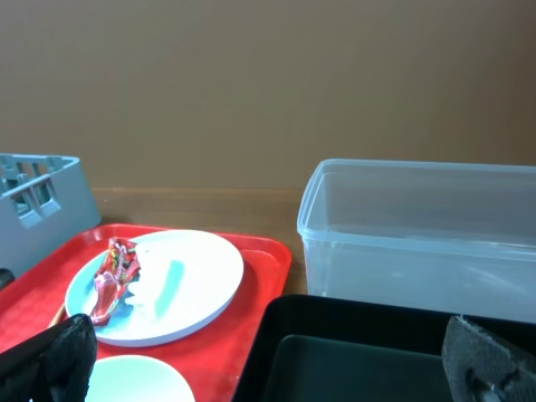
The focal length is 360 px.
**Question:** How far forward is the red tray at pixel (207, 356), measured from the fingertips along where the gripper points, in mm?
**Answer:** 158 millimeters

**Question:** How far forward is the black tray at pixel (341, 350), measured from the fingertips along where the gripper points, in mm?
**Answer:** 160 millimeters

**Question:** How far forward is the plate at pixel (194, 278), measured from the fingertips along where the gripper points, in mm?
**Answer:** 260 millimeters

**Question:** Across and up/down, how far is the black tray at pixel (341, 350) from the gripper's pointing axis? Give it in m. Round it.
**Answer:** right by 0.06 meters / down by 0.18 meters

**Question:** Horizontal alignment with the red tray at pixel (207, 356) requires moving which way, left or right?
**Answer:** left

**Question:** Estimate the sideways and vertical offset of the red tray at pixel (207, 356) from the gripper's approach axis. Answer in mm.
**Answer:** left by 55 millimeters / down by 184 millimeters

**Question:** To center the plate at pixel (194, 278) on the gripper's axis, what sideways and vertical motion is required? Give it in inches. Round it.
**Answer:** left by 3 inches / down by 7 inches

